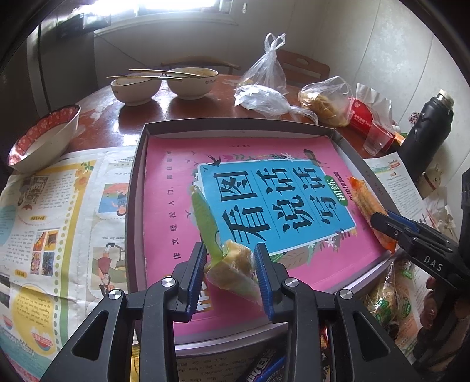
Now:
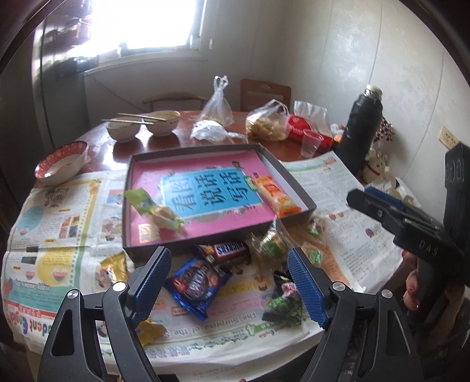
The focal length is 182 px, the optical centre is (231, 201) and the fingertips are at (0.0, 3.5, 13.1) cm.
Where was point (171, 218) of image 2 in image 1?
[251, 275]
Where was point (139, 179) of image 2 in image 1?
[158, 167]
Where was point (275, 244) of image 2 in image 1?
[389, 308]
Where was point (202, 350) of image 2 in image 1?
out of view
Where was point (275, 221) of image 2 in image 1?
[391, 268]
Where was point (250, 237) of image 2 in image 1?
[366, 301]
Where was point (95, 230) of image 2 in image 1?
[80, 267]
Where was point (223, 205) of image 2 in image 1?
[312, 232]
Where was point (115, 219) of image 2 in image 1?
[114, 249]
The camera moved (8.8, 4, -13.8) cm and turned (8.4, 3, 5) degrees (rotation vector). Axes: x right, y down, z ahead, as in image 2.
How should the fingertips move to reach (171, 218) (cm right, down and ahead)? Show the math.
In image 1: (251, 275)
Lens distortion: small
With the camera's turn undone = (251, 275) rotated by (-8.4, -3, -5) degrees = (251, 306)
Shift in y = 306 - 218 = 88 px
Pixels from centre = 306 - 201 = 105 px
Depth = (focal length · move down - pixels from centre · move ahead) / shift = (182 · 4 - 105 · (-13.8)) / 88 = (728 - (-1449)) / 88 = 2177 / 88 = 24.7 cm
Right of the camera ≈ -8.6 cm
Down from the camera ≈ 2.5 cm
From the fingertips = (right, down, depth) - fingertips = (-8.6, 2.5, 24.7) - (0.0, 3.5, 13.1) = (-8.6, -1.0, 11.6) cm
Between the fingers? no
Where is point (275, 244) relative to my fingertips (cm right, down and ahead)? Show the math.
In image 1: (389, 308)
Lens distortion: too large to triangulate
Depth by eye ≈ 22.4 cm
Right of the camera ≈ 5.6 cm
Down from the camera ≈ 5.6 cm
From the fingertips = (right, down, depth) - fingertips = (5.6, 5.6, 22.4) - (0.0, 3.5, 13.1) = (5.6, 2.1, 9.3) cm
Between the fingers? no
